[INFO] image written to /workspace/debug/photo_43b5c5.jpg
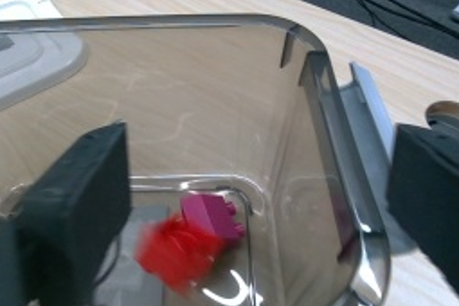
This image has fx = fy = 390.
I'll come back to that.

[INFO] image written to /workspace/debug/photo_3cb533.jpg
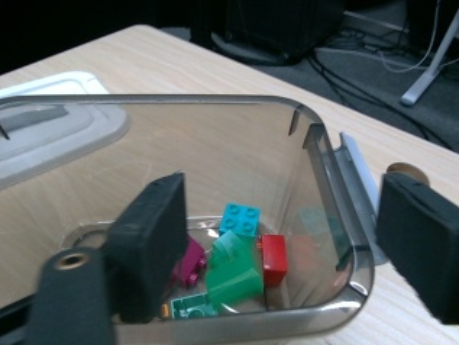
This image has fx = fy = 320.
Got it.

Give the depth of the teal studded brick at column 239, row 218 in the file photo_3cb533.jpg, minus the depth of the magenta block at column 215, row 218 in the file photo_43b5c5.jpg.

48 millimeters.

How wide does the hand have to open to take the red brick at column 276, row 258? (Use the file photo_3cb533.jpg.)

Approx. 20 millimeters.

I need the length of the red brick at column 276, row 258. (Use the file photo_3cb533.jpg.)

Approx. 42 millimeters.

